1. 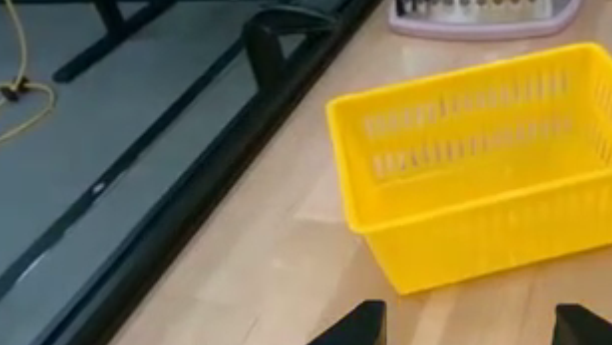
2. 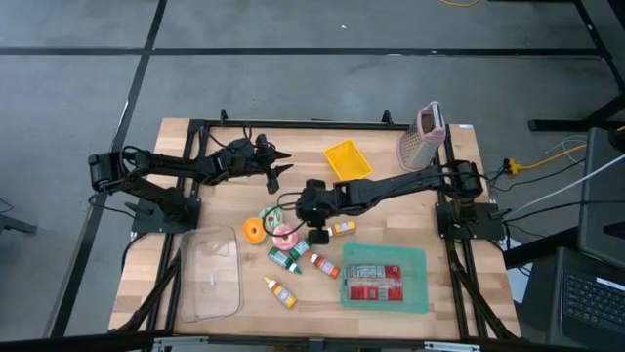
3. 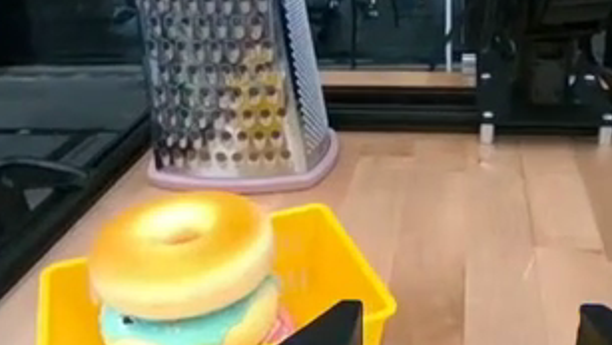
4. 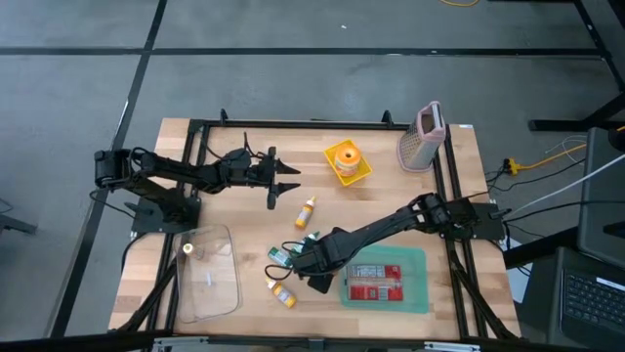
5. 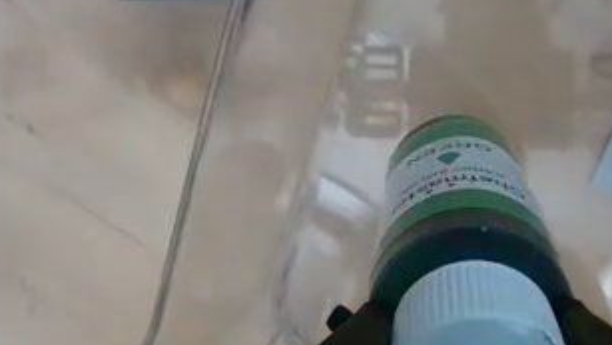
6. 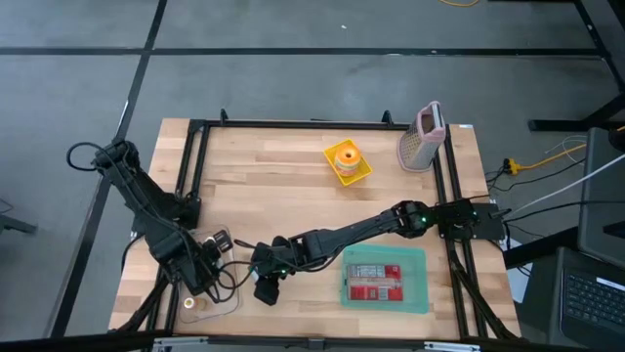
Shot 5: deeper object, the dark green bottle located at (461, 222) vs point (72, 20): point (72, 20)
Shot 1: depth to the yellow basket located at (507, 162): 36.2 cm
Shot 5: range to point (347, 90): 21.1 cm
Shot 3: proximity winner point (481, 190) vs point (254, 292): point (254, 292)
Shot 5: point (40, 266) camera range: 25.7 cm
